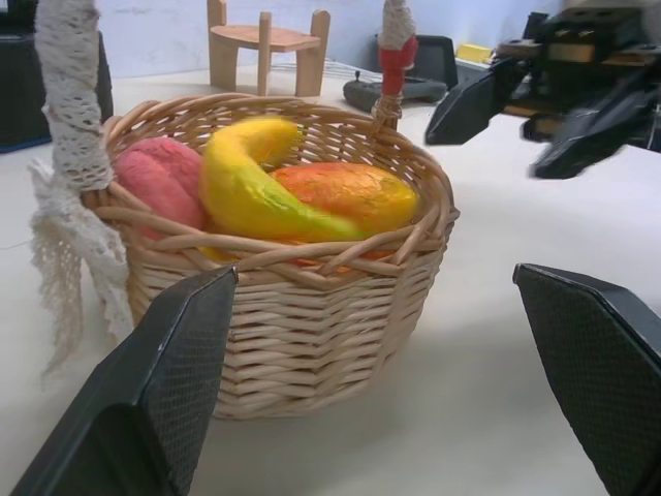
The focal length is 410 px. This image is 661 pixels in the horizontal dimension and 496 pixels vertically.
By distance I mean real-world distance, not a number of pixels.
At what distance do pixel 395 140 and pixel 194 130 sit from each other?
0.424ft

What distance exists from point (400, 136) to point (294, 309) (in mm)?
160

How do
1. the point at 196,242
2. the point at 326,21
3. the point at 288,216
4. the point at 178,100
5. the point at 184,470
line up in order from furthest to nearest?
1. the point at 326,21
2. the point at 178,100
3. the point at 288,216
4. the point at 196,242
5. the point at 184,470

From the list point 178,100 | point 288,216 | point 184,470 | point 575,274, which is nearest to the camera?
point 184,470

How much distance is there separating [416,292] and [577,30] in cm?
14.3

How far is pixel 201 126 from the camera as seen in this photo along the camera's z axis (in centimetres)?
26.5

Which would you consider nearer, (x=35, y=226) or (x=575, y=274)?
(x=575, y=274)

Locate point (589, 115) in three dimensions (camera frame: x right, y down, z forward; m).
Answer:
(0.101, -0.053, 0.158)

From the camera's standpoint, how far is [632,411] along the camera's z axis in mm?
62

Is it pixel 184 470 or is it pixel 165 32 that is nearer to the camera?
pixel 184 470

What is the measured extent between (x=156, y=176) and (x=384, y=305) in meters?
0.126

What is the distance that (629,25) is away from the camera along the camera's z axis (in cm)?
17.9

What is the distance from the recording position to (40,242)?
15.9 cm

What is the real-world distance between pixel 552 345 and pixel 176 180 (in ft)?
0.593

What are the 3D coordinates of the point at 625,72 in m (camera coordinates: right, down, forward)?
(0.132, -0.079, 0.180)

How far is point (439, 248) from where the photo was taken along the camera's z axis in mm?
180

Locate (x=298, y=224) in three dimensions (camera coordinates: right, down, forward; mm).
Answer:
(-14, -12, 186)

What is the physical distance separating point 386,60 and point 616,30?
0.113 m

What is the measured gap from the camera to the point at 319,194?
204mm

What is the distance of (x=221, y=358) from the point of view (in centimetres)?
8.8

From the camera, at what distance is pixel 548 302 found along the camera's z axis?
8.7 centimetres

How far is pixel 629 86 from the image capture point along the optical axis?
17.4 centimetres

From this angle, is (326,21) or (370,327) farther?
(326,21)
